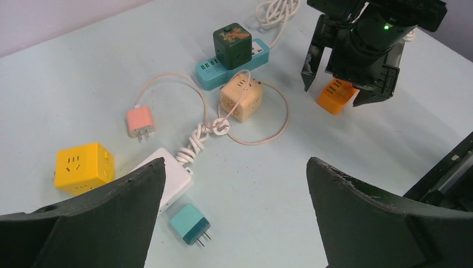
Query: From the camera's spot, on which side of the yellow block at (84, 162) should I tell someone to look for the teal plug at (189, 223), right or left?
1. right
2. left
Result: 1
Query: If a printer prints this photo starting from its bottom edge, which of the beige cube at (232, 90) or the white power strip gets printed first?
1. the beige cube
2. the white power strip
Result: 2
Query: If a detector's box for the yellow block at (84, 162) landed squarely on the white power strip, is the box displaced to the left or right of where it belongs?
1. right
2. left
Result: 1
